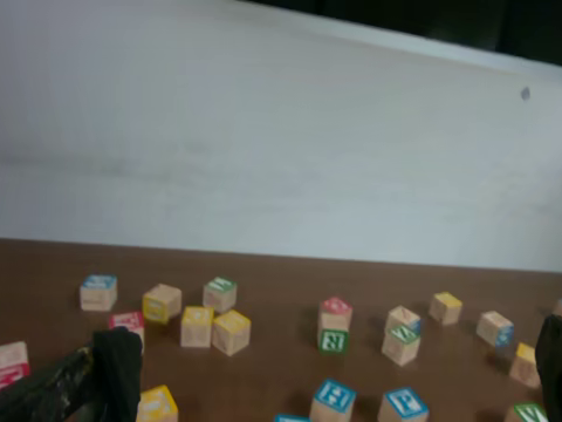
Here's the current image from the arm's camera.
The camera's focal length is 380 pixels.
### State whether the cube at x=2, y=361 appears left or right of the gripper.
The lateral correction needed for the cube at x=2, y=361 is to the left.

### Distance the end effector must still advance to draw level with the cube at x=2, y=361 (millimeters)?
Along the gripper's pointing direction, the cube at x=2, y=361 lies ahead of the fingertips by 158 mm.

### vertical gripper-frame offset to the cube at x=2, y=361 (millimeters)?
The TCP, moving up or down in the tool frame to center on the cube at x=2, y=361, needs to go 181 mm down.

